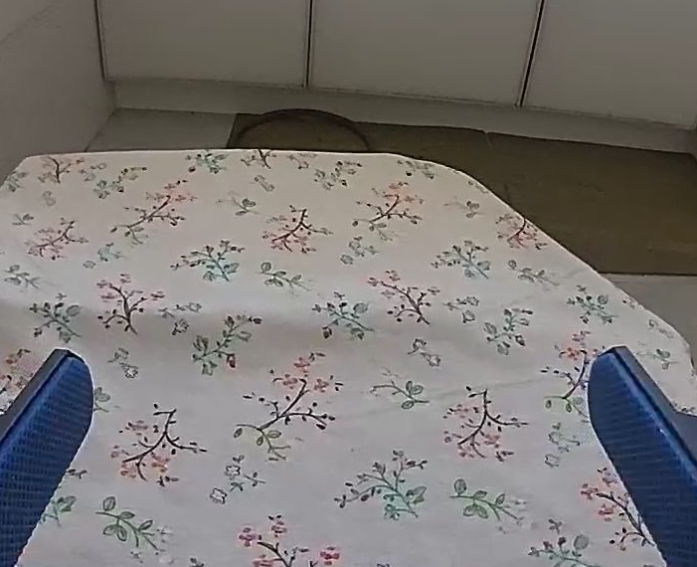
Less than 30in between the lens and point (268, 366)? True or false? True.
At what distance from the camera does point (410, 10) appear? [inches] 37.9in.
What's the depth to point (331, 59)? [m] 1.032m.
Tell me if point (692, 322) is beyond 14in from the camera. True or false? True.
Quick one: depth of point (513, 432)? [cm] 37.5cm.
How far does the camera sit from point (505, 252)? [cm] 50.6cm.
